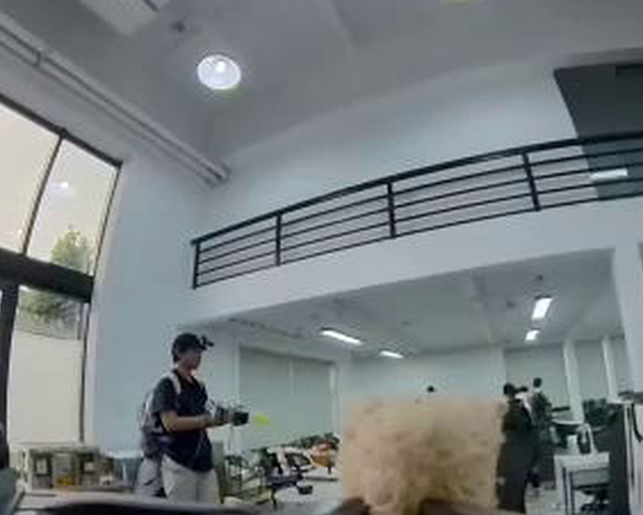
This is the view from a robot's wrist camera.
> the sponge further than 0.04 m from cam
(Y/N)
Y
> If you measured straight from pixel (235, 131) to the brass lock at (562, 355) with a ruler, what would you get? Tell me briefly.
I don't see a brass lock.
